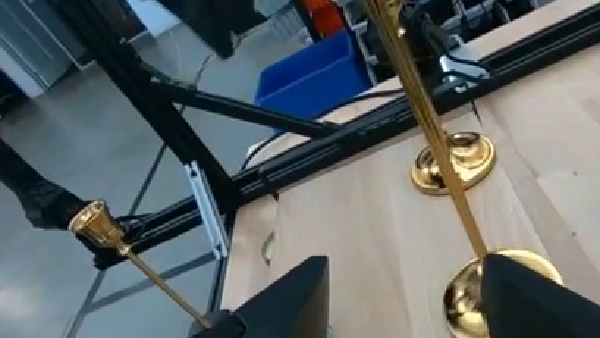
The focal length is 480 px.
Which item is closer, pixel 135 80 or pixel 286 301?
pixel 286 301

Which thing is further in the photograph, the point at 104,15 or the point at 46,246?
the point at 46,246

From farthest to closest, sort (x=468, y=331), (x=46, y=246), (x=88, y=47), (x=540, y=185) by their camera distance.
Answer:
1. (x=46, y=246)
2. (x=88, y=47)
3. (x=540, y=185)
4. (x=468, y=331)

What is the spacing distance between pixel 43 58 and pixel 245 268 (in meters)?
5.917

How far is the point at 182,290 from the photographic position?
221.0 centimetres

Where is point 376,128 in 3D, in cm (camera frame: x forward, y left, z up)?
(71.2, -11.7, 6.1)

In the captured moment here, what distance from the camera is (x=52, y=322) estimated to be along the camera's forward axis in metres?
2.599

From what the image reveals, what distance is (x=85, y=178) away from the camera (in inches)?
160.01

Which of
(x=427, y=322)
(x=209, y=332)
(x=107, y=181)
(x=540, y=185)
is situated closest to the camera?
(x=209, y=332)

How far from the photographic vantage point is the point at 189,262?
2378mm

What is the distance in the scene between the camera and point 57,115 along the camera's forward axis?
574.8 cm

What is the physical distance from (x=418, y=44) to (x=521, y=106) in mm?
162

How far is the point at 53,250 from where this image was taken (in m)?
3.306

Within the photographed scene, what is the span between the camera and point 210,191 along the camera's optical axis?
0.739 meters

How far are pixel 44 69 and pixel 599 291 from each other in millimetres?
6301

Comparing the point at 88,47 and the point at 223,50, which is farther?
the point at 88,47

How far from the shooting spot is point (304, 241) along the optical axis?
383mm

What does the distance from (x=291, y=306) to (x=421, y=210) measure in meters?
0.277

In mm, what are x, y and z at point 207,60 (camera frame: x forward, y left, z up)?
(4944, 904, 1076)

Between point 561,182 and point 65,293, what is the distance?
2.874 meters

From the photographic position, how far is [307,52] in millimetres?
2588

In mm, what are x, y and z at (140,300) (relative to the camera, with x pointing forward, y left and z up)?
(2330, 753, -629)

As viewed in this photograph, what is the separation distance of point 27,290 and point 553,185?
3289 millimetres
